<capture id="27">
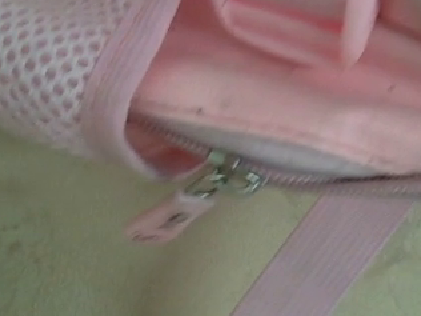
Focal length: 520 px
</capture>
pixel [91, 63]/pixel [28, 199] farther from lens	pixel [28, 199]
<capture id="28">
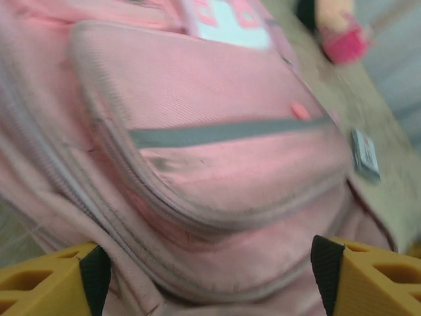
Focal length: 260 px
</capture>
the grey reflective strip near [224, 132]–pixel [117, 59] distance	6.9 centimetres
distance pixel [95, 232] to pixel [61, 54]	9.1 centimetres
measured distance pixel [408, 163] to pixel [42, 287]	65.2 centimetres
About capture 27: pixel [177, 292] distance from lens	20.8 centimetres
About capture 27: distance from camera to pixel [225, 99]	10.8 centimetres
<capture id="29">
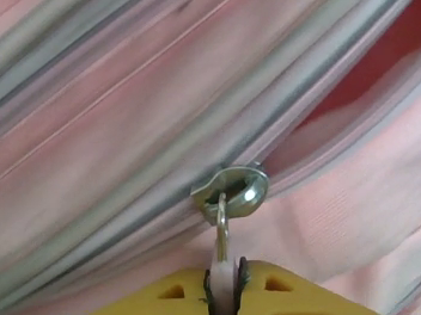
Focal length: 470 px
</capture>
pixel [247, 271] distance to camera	8.9 centimetres
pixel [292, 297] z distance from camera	7.8 centimetres
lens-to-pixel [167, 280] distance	8.6 centimetres
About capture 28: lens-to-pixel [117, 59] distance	13.1 centimetres
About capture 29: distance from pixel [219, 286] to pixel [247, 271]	1.1 centimetres
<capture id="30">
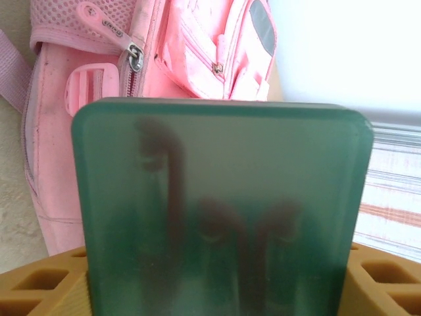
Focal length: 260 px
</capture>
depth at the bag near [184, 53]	17.7 centimetres
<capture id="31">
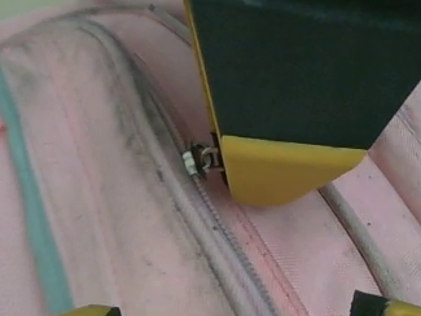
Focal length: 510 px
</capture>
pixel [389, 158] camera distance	18.7 centimetres
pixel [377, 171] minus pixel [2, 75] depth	-3.0 centimetres
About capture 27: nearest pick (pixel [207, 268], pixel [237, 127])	pixel [237, 127]
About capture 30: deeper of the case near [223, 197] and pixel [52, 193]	pixel [52, 193]
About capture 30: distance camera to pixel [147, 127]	5.3 centimetres
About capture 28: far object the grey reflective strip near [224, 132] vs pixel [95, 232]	the grey reflective strip near [224, 132]
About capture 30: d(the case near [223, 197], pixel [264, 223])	1.1 centimetres
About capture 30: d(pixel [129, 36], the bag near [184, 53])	4.0 centimetres
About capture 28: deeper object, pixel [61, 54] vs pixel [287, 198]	pixel [287, 198]
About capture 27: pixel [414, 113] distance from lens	9.9 centimetres
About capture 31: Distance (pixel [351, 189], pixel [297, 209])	2.3 centimetres
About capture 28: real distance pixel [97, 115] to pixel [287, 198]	11.6 centimetres
